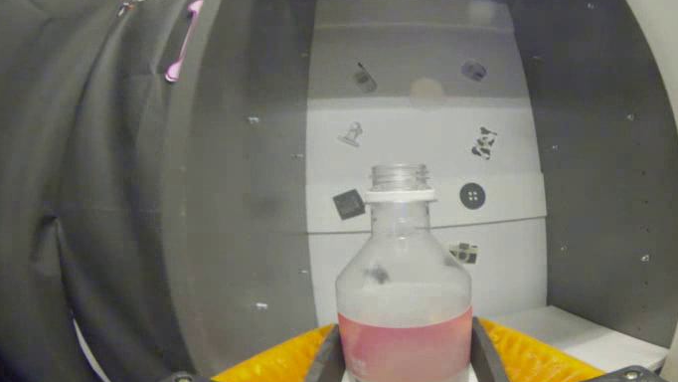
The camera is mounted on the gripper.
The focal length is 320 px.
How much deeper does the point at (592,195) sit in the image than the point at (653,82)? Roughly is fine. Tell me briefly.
Just about 13 centimeters.
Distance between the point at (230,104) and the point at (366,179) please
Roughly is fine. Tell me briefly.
Roughly 28 centimeters in a straight line.
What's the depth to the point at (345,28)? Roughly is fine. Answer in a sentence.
I'd say 49 centimeters.
